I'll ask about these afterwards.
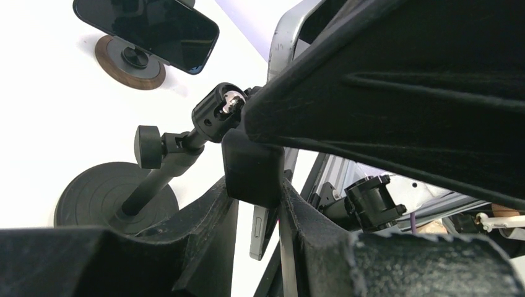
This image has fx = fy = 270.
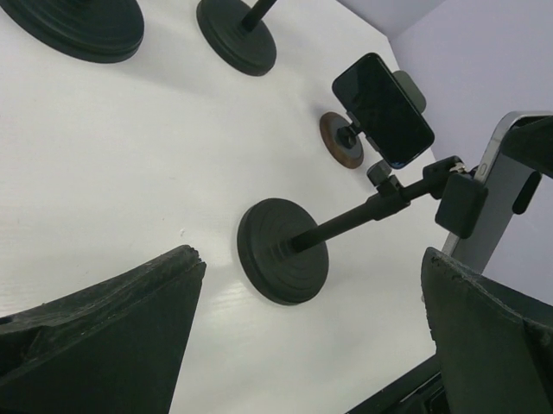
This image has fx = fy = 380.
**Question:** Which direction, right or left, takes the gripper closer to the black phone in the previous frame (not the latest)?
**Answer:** left

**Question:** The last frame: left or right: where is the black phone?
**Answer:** right

